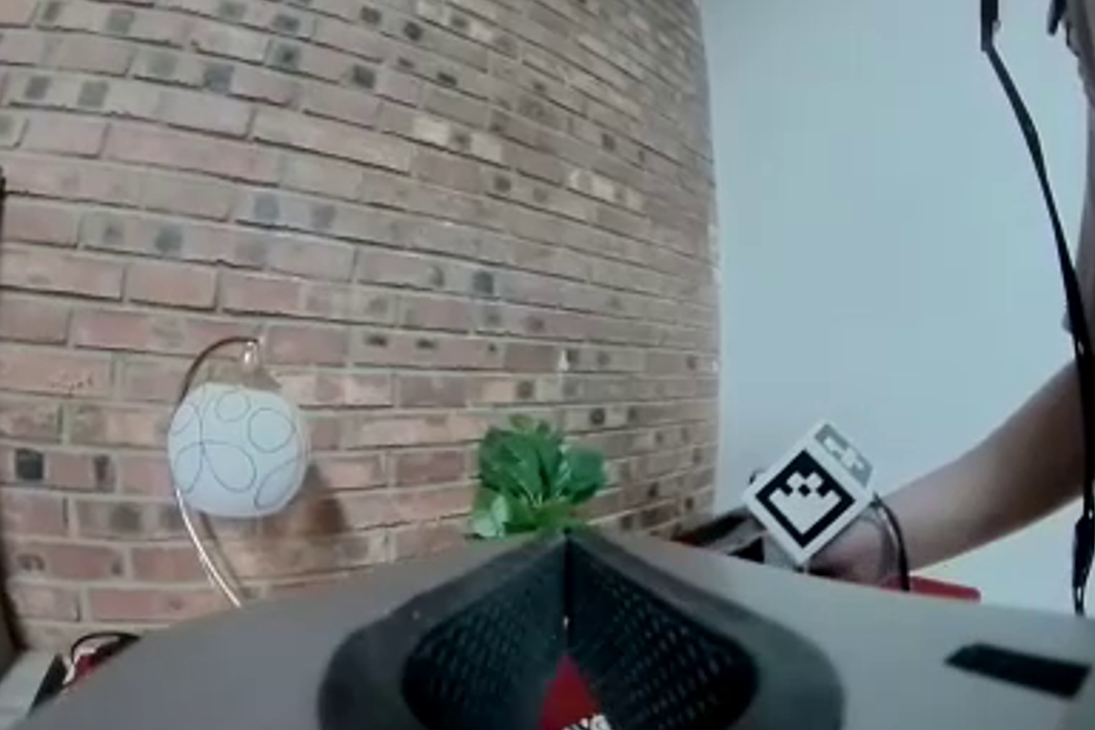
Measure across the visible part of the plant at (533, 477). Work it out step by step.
Real size ≈ 17.9 cm
Opposite edges: (480, 477), (603, 477)
Size in pixels = 603 - 480 = 123 px
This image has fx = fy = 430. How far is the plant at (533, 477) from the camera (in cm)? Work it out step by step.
Distance from the camera = focal length * real size / size in pixels = 430 * 17.9 / 123 = 62.6 cm
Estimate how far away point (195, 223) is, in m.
0.45
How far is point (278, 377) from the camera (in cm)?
51.1
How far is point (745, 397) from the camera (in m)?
1.06
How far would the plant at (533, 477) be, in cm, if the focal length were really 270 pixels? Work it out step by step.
Distance from the camera = focal length * real size / size in pixels = 270 * 17.9 / 123 = 39.3 cm
